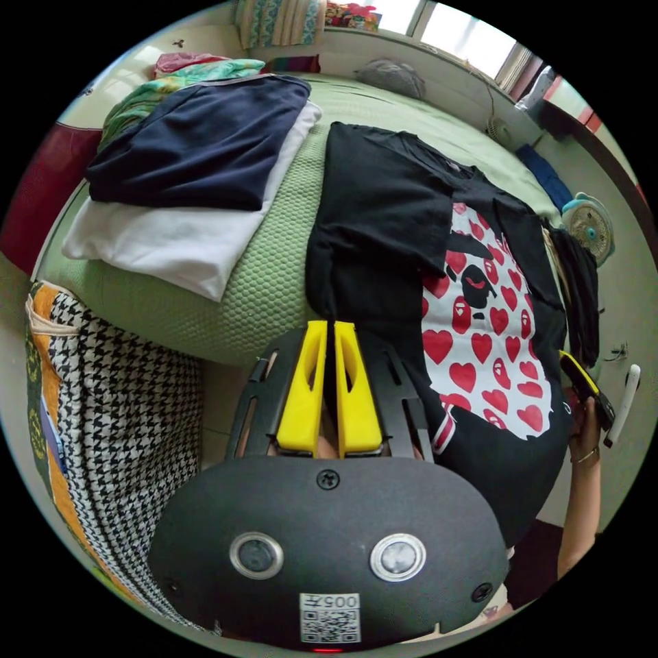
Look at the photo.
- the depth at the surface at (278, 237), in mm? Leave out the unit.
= 188
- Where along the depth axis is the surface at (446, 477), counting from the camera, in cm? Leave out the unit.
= 4.4
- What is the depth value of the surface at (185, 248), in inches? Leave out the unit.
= 5.7
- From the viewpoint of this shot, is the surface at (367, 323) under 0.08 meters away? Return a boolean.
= False
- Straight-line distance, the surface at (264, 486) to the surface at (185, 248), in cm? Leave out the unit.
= 20.6
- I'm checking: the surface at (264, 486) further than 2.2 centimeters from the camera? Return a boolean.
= True
